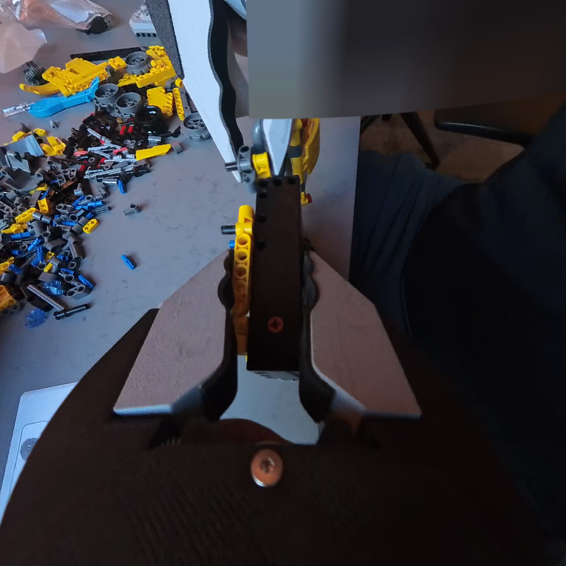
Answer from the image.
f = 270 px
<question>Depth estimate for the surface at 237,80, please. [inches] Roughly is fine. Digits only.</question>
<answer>7</answer>
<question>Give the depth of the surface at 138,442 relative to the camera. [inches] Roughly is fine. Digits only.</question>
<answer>2</answer>
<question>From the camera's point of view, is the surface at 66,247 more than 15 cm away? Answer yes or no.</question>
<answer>yes</answer>
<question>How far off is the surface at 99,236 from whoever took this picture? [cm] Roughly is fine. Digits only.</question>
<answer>25</answer>
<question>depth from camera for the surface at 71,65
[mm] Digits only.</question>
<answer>361</answer>
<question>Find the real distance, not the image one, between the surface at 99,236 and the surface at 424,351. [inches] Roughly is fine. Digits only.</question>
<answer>13</answer>
